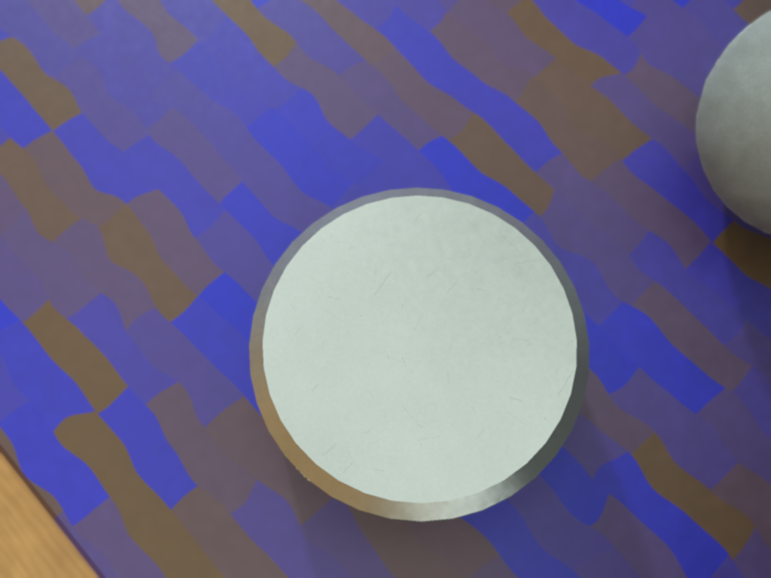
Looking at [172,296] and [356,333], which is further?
[172,296]

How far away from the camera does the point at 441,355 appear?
0.628ft

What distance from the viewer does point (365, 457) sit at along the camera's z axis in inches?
7.27

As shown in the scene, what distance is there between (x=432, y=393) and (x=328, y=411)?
2.5 cm

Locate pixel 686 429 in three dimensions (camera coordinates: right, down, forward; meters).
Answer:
(0.084, 0.039, 0.220)

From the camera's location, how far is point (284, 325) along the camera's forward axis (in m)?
0.194

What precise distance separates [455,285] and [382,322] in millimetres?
21

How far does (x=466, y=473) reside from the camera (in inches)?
7.22

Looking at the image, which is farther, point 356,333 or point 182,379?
point 182,379

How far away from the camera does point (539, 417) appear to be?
0.187 m

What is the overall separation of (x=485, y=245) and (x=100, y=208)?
4.77 inches

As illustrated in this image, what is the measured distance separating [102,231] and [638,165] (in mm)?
166

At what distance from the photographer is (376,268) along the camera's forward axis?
0.198m

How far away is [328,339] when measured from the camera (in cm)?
19.3

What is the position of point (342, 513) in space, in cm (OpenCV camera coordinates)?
(-1.2, 6.1, 21.5)

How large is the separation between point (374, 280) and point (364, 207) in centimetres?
2.0

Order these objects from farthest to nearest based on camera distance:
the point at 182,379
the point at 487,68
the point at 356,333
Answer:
the point at 487,68, the point at 182,379, the point at 356,333

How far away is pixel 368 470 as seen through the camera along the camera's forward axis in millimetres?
184

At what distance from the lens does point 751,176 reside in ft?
0.651

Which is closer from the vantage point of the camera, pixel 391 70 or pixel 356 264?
pixel 356 264

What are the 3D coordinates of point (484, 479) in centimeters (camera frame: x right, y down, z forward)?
(2.3, 4.4, 18.3)

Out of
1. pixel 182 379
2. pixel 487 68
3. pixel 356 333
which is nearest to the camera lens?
pixel 356 333

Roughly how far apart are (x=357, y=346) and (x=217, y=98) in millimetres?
106
